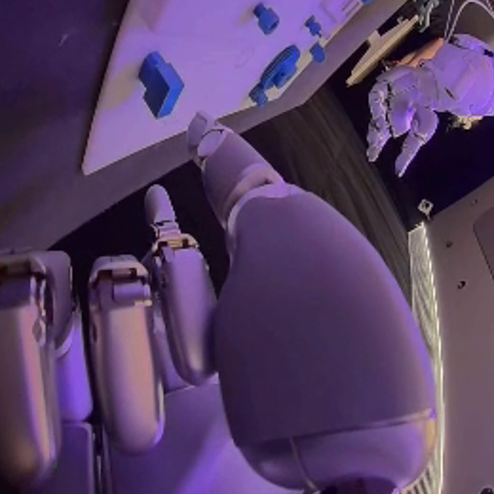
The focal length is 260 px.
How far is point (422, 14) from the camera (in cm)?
102.2
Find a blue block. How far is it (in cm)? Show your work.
Location: (162, 84)
Edge pixels: (144, 61), (173, 106)
Size in pixels = √((173 − 144)² + (106 − 61)²) = 54 px
Actual size ≈ 2.9 cm
Depth = focal length × actual size ÷ size in pixels = 260 × 2.9 ÷ 54 = 14.0 cm
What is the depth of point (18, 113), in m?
0.092
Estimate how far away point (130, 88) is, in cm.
14.6
